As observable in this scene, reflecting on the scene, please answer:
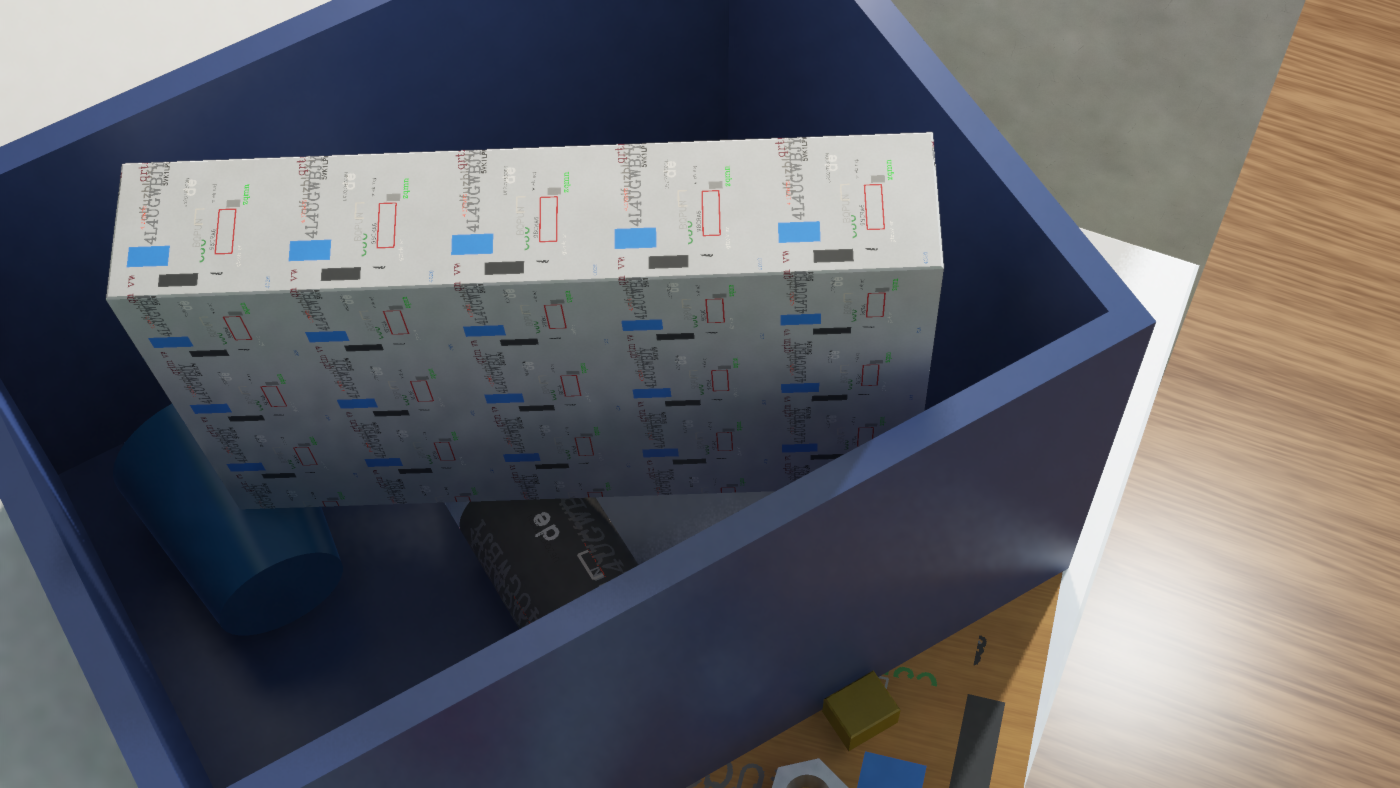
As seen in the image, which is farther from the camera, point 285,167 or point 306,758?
point 285,167

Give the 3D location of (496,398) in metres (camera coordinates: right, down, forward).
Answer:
(-0.079, 0.002, 0.799)

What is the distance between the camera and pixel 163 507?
906 mm

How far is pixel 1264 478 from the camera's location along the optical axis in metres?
1.888

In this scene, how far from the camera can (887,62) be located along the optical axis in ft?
2.791

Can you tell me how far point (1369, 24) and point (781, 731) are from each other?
4.895ft

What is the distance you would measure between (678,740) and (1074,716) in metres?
0.986

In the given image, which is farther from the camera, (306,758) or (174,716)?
(174,716)

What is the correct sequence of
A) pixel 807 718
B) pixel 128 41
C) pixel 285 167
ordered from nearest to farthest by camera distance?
pixel 285 167
pixel 807 718
pixel 128 41

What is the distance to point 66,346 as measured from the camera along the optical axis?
0.916 metres

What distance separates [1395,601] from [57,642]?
1.267m

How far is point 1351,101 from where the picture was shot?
6.891 ft

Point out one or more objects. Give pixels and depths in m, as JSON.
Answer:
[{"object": "box", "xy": [534, 314], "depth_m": 0.736}]

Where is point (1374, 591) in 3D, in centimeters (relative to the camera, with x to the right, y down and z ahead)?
(59.9, 17.5, 183.2)

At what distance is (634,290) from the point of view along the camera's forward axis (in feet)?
2.367

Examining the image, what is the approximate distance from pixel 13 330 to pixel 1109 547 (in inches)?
46.61

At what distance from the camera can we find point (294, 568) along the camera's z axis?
899mm

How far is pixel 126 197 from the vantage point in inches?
29.00
